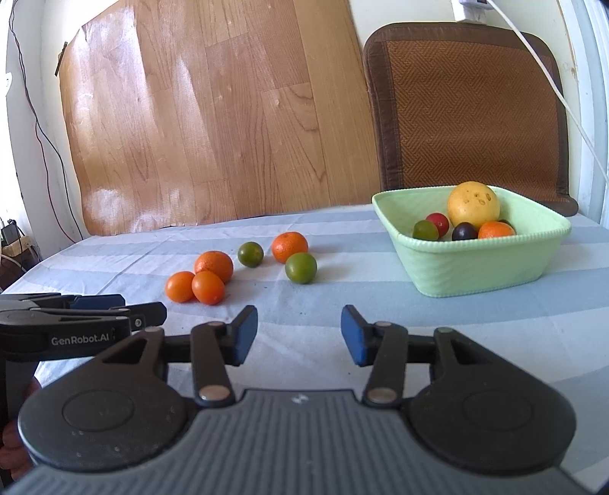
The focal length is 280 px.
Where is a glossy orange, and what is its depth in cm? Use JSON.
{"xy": [286, 245], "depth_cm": 29.4}
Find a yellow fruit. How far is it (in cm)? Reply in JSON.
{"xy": [472, 201], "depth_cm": 25.4}
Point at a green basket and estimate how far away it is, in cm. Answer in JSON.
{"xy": [442, 269], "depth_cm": 17.9}
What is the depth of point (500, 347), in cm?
13.9
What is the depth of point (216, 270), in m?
0.265
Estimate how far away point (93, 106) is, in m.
0.500
